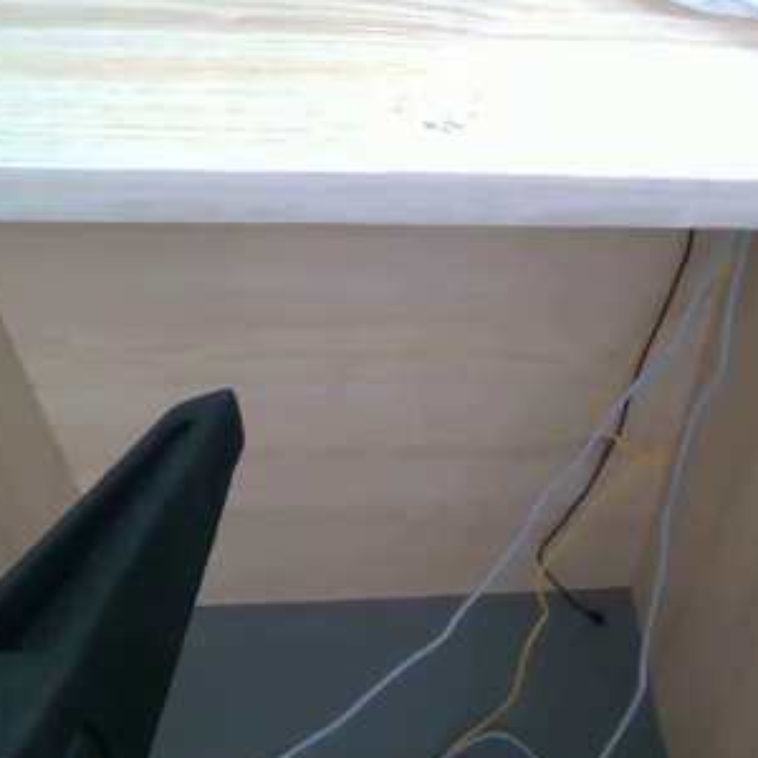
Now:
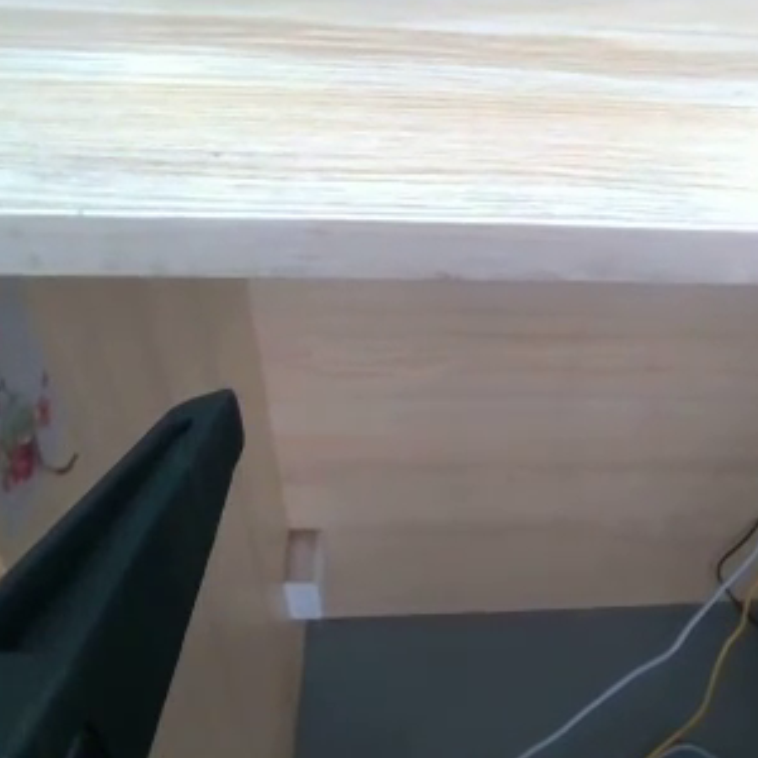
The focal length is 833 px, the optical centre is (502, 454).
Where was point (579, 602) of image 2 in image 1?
[407, 591]
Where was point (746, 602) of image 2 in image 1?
[576, 591]
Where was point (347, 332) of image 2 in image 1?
[85, 322]
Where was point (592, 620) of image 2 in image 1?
[417, 608]
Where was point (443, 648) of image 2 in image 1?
[263, 635]
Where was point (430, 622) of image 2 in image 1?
[254, 610]
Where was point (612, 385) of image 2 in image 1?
[372, 372]
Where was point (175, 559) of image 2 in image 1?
on the gripper
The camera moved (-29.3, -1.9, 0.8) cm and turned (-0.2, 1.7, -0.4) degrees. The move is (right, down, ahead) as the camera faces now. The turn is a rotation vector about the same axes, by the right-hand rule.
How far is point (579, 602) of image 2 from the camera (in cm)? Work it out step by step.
Match in image 1: (407, 591)
Lens distortion: small
With the camera's turn undone = (407, 591) rotated by (0.2, -1.7, 0.4) degrees = (381, 588)
Disparity in x = 381 − 579 = -198 px
Pixels from centre = 381 − 502 = -121 px
Depth = (focal length × move right − pixels from centre × move ahead) / disparity = (833 × (-29.3) − (-121) × 0.8) / (-198) = (-24406.9 − (-96.8)) / (-198) = -24310.1 / (-198) = 122.8 cm
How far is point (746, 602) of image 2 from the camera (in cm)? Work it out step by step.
Match in image 1: (576, 591)
Lens distortion: small
With the camera's turn undone = (576, 591) rotated by (0.2, -1.7, 0.4) degrees = (550, 588)
Disparity in x = 550 − 746 = -196 px
Pixels from centre = 550 − 502 = 48 px
Depth = (focal length × move right − pixels from centre × move ahead) / disparity = (833 × (-29.3) − 48 × 0.8) / (-196) = (-24406.9 − 38.4) / (-196) = -24445.3 / (-196) = 124.7 cm
